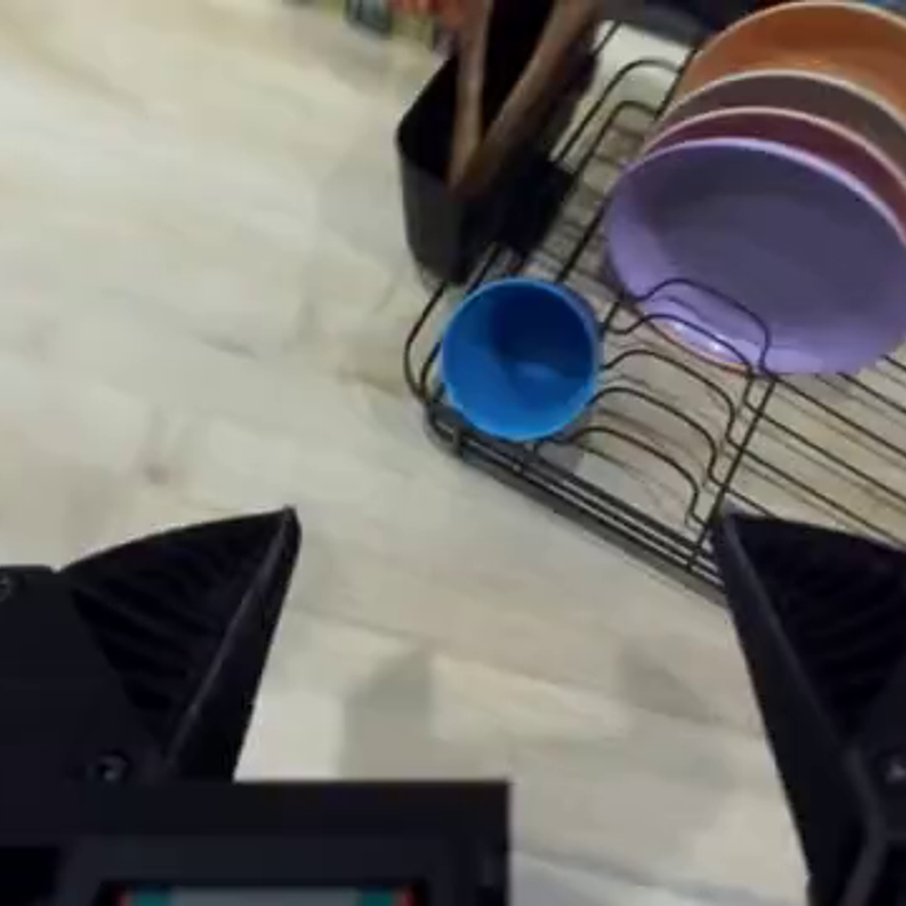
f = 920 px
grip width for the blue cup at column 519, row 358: 8 cm
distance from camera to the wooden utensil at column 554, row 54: 46 cm
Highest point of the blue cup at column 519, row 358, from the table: 12 cm
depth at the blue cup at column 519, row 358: 48 cm
